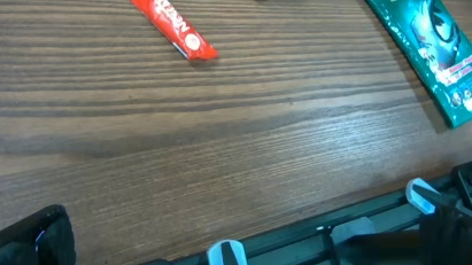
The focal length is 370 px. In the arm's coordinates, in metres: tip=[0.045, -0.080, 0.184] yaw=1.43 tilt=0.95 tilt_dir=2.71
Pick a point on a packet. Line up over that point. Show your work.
Packet: at (449, 64)
Spot straight below the gripper: (142, 249)
Error right in the picture ≈ 0.338 m
Error up in the picture ≈ 0.219 m
Picture right, in the arm's axes = (cos(yaw), sin(yaw)) = (cos(1.43), sin(1.43)) = (0.140, 0.990)
Picture up, in the arm's axes = (-sin(yaw), cos(yaw)) = (-0.990, 0.140)
Move = error right × picture right + error up × picture up = 0.338 × (0.140, 0.990) + 0.219 × (-0.990, 0.140) = (-0.169, 0.365) m
New position = tip + move = (0.045, -0.080) + (-0.169, 0.365) = (-0.124, 0.285) m
Distance to move = √((-0.169)² + 0.365²) = 0.402 m
Already lined up (within 0.02 m)? 0.402 ≥ 0.02, so no
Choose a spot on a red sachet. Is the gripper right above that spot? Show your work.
Red sachet: at (153, 5)
Spot straight below the gripper: (142, 249)
Error right in the picture ≈ -0.019 m (measured parallel to the ground, though from here the point appears right of the landing spot)
Error up in the picture ≈ 0.199 m
Picture right, in the arm's axes = (cos(yaw), sin(yaw)) = (cos(1.43), sin(1.43)) = (0.140, 0.990)
Picture up, in the arm's axes = (-sin(yaw), cos(yaw)) = (-0.990, 0.140)
Move = error right × picture right + error up × picture up = -0.019 × (0.140, 0.990) + 0.199 × (-0.990, 0.140) = (-0.200, 0.009) m
New position = tip + move = (0.045, -0.080) + (-0.200, 0.009) = (-0.155, -0.071) m
Distance to move = √((-0.200)² + 0.009²) = 0.200 m
Lined up (within 0.02 m)? 0.200 ≥ 0.02, so no
